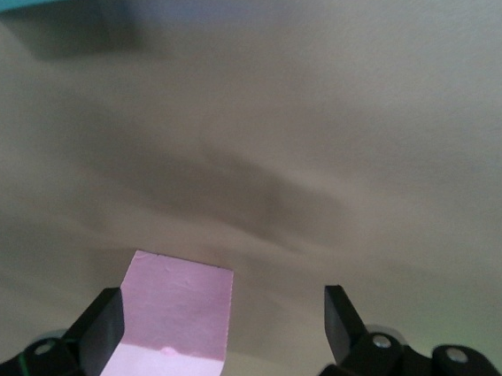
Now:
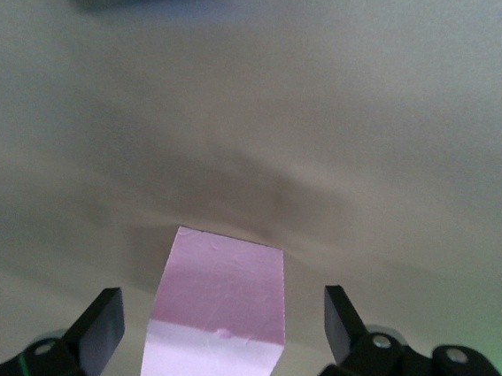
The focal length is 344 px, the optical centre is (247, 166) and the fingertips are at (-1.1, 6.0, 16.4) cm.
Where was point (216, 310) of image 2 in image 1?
[163, 329]
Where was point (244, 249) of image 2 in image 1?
[197, 270]
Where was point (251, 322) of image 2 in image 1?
[195, 340]
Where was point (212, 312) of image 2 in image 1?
[159, 332]
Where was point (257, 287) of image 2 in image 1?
[204, 307]
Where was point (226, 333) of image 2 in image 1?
[170, 350]
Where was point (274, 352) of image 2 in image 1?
[216, 368]
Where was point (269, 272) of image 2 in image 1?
[218, 292]
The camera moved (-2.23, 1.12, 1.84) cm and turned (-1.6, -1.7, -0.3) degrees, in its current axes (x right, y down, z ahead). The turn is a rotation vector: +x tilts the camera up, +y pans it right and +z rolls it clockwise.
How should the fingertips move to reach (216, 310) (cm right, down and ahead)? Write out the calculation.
In image 1: (163, 329)
Lens distortion: small
Without the rotation = (163, 329) rotated by (1.6, 1.7, 0.3) degrees = (174, 316)
Parallax in x = 174 - 216 = -42 px
Pixels from centre = 174 - 247 = -73 px
Depth = (focal length * move right - pixels from centre * move ahead) / parallax = (344 * (-2.23) - (-73) * 1.84) / (-42) = (-767.12 - (-134.32)) / (-42) = -632.8 / (-42) = 15.1 cm
Right of the camera = (x - centre x) * depth / focal length = (216 - 247) * 15.1 / 344 = -1.4 cm
Down from the camera = (y - centre y) * depth / focal length = (310 - 166) * 15.1 / 344 = 6.3 cm
Offset = (right, down, depth) - fingertips = (-1.4, 6.3, 15.1) - (-1.1, 6.0, 16.4) = (-0.3, 0.3, -1.3) cm
Between the fingers? yes
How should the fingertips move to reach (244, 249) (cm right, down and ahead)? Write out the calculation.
In image 1: (197, 270)
Lens distortion: small
Without the rotation = (197, 270) rotated by (1.6, 1.7, 0.3) degrees = (207, 259)
Parallax in x = 207 - 244 = -37 px
Pixels from centre = 207 - 247 = -40 px
Depth = (focal length * move right - pixels from centre * move ahead) / parallax = (344 * (-2.23) - (-40) * 1.84) / (-37) = (-767.12 - (-73.6)) / (-37) = -693.52 / (-37) = 18.7 cm
Right of the camera = (x - centre x) * depth / focal length = (244 - 247) * 18.7 / 344 = -0.2 cm
Down from the camera = (y - centre y) * depth / focal length = (249 - 166) * 18.7 / 344 = 4.5 cm
Offset = (right, down, depth) - fingertips = (-0.2, 4.5, 18.7) - (-1.1, 6.0, 16.4) = (0.9, -1.5, 2.3) cm
Between the fingers? no
